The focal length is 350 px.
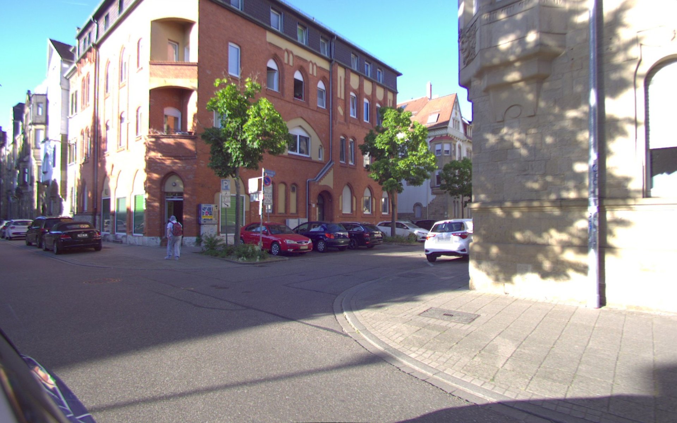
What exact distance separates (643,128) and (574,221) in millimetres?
1665

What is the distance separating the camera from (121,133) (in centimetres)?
2160

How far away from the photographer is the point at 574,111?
606cm

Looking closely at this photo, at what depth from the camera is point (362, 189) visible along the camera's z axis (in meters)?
28.7

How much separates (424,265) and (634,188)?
7792mm

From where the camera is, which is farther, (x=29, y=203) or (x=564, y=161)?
(x=29, y=203)

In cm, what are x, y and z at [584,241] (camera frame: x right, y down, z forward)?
(423, 51, 591)

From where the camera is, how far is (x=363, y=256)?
57.6 feet

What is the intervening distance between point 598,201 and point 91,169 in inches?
1111

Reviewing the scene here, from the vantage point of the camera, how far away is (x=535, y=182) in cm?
641

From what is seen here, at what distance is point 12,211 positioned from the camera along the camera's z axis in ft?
169

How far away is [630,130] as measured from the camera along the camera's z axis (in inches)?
216

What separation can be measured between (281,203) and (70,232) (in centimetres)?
1110

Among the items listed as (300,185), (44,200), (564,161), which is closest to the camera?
(564,161)

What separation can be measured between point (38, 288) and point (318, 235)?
11.3 m

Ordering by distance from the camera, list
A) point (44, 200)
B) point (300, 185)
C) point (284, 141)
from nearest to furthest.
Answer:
point (284, 141), point (300, 185), point (44, 200)

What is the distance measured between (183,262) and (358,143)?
18.3 meters

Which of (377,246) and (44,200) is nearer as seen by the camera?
(377,246)

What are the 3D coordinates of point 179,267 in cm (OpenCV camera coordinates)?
(-539, 193, 1232)

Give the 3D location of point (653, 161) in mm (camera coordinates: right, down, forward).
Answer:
(5029, -737, 5521)

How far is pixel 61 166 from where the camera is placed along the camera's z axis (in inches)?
1161

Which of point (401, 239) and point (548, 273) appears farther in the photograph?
point (401, 239)

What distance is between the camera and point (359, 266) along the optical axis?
1272 centimetres
